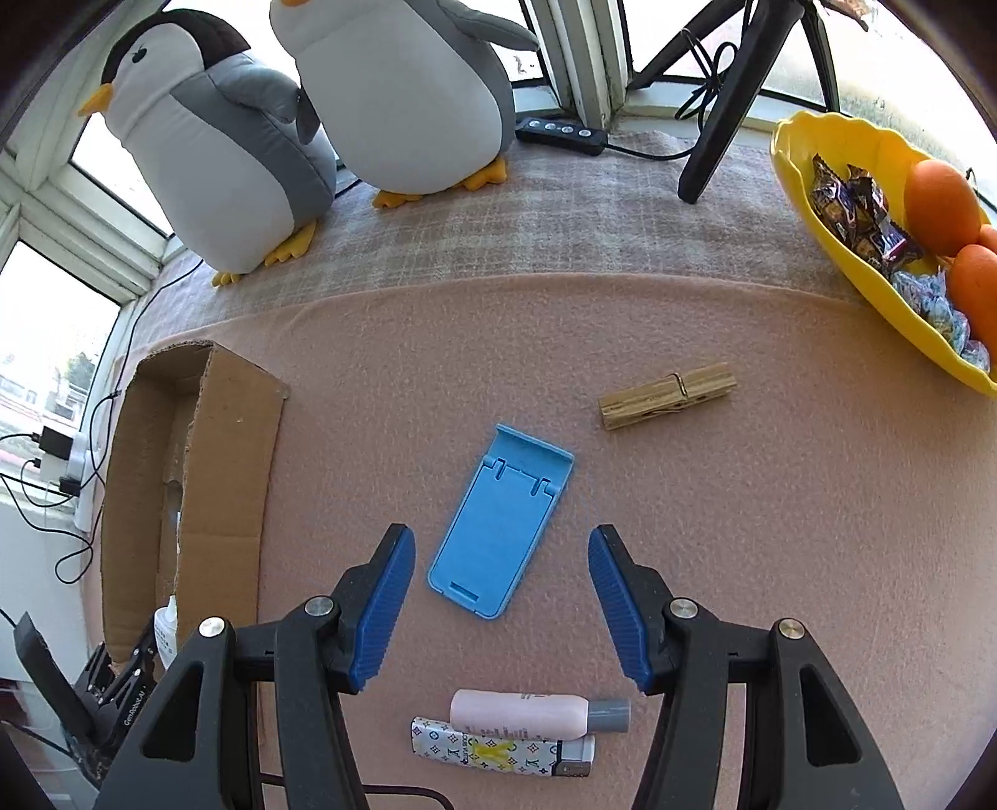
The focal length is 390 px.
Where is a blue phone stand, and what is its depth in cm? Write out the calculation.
Location: (502, 530)
Edges: (460, 504), (538, 541)
Span in the image = √((538 - 460)² + (541 - 504)²) = 86 px
Actual span ≈ 3.7 cm
Distance from the camera = focal length × actual span / span in the image = 390 × 3.7 / 86 = 16.8 cm
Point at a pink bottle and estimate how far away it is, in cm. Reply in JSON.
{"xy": [530, 714], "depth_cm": 11.7}
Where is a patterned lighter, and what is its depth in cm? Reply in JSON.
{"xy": [493, 751], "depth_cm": 12.1}
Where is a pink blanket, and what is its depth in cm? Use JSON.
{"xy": [717, 499], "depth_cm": 13.6}
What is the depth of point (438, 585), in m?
0.15
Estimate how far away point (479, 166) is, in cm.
20.7
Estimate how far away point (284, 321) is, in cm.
24.0
